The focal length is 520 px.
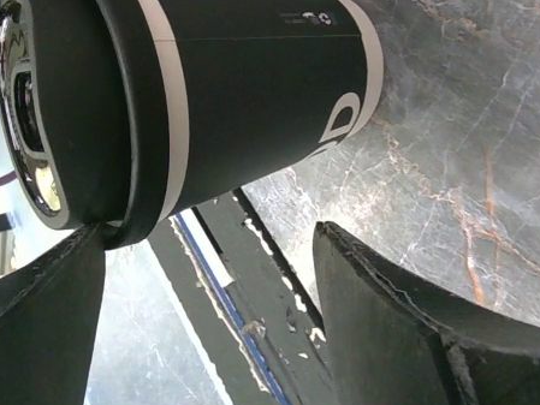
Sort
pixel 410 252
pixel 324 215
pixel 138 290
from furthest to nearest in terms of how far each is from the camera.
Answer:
pixel 138 290 → pixel 324 215 → pixel 410 252

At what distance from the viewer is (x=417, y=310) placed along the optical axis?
87 mm

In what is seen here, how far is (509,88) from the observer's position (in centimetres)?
16.4

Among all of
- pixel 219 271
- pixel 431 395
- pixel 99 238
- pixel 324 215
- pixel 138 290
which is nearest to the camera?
pixel 431 395

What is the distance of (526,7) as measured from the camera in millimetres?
154

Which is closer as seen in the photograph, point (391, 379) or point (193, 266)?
point (391, 379)

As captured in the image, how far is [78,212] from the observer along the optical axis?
12.7cm

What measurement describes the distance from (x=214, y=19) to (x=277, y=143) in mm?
41

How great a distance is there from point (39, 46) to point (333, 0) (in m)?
0.109

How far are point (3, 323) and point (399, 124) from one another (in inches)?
6.17

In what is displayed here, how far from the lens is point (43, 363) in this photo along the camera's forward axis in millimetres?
90

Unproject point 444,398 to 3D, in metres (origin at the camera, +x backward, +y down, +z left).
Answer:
(-0.069, 0.024, -0.021)

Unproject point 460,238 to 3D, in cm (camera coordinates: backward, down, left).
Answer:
(-19.0, 1.2, -6.6)

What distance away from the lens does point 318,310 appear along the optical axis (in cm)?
26.3

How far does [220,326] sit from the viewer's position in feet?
1.071

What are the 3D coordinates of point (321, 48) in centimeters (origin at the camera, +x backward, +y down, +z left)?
(-16.5, -4.9, -1.6)

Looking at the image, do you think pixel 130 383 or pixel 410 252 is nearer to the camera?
pixel 410 252

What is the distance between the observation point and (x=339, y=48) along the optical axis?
0.563 feet

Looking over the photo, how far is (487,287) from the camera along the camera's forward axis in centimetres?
18.7

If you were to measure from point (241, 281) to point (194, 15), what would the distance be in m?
0.194

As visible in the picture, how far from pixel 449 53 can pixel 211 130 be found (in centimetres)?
9.0

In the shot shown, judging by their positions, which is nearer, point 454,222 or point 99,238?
point 99,238

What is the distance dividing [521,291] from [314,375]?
0.126 m
